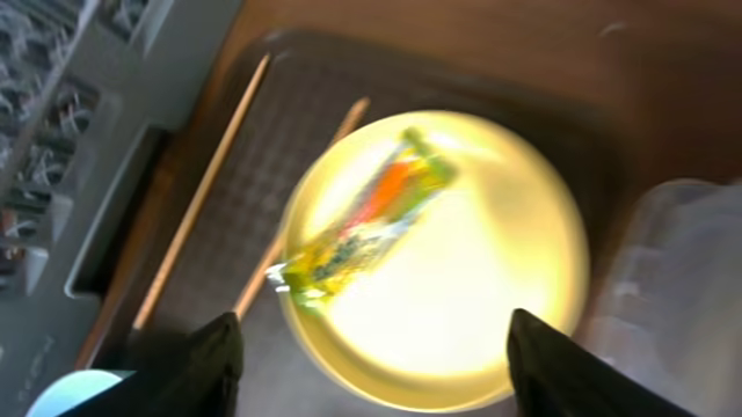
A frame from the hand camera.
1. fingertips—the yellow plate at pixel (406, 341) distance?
15.8cm.
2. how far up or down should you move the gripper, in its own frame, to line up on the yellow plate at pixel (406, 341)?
Down by 10.8cm.
